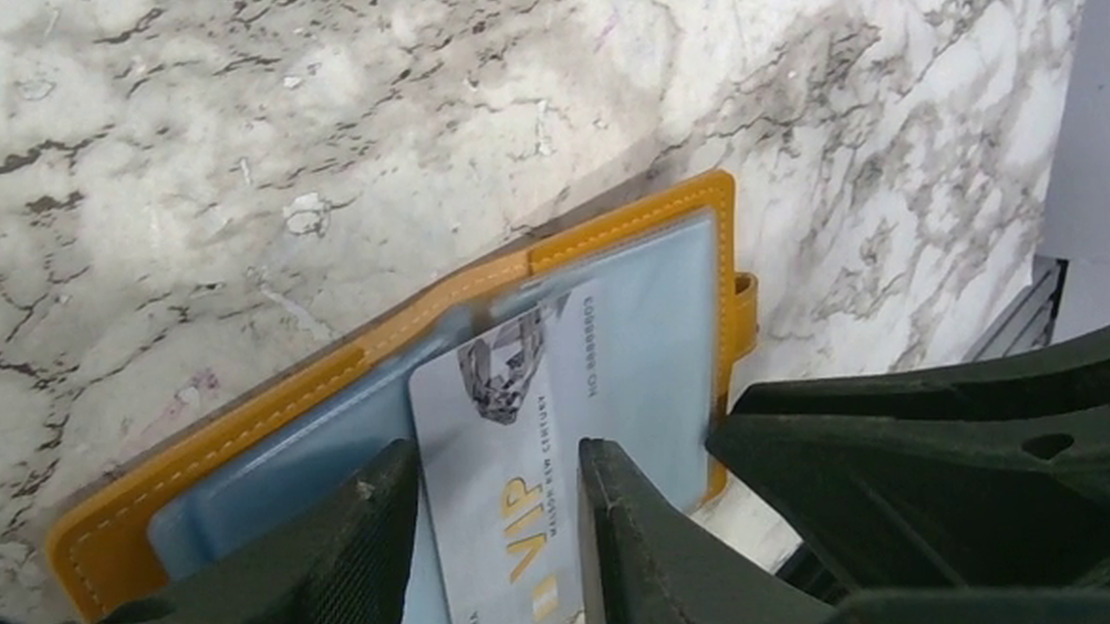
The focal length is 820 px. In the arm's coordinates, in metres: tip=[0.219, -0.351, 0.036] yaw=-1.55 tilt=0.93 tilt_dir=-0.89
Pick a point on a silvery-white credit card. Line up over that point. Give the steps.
Silvery-white credit card: pixel (509, 405)
Going straight down, the gripper lands at: (441, 431)
Gap right in the picture ≈ 0.017 m
Gap up in the picture ≈ 0.000 m
Picture right, in the arm's axes = (cos(yaw), sin(yaw)) = (cos(-1.55), sin(-1.55)) = (0.021, -1.000)
Picture up, in the arm's axes = (-sin(yaw), cos(yaw)) = (1.000, 0.021)
Move = gap right × picture right + gap up × picture up = 0.017 × (0.021, -1.000) + 0.000 × (1.000, 0.021) = (0.000, -0.017) m
Target = tip + move = (0.219, -0.351) + (0.000, -0.017) = (0.219, -0.368) m
Distance to move = √(0.000² + (-0.017)²) = 0.017 m
Lined up already (within 0.02 m)? 0.017 < 0.02, so yes
